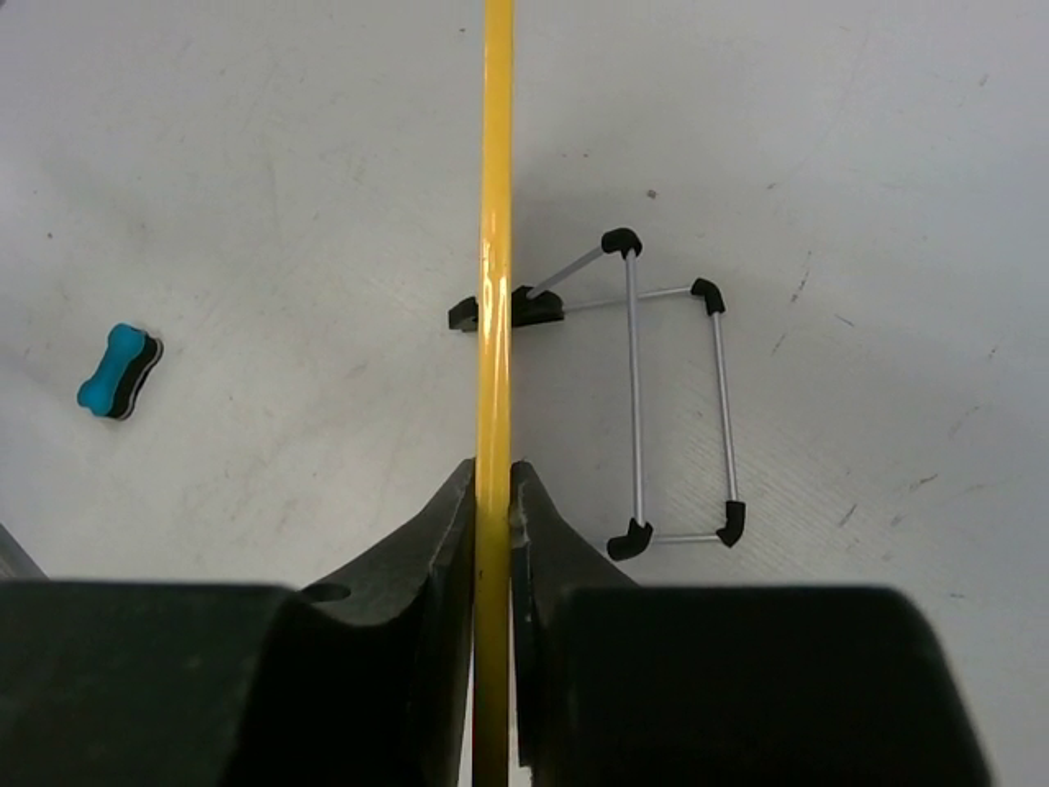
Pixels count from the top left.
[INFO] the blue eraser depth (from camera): 49 cm
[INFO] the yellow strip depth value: 12 cm
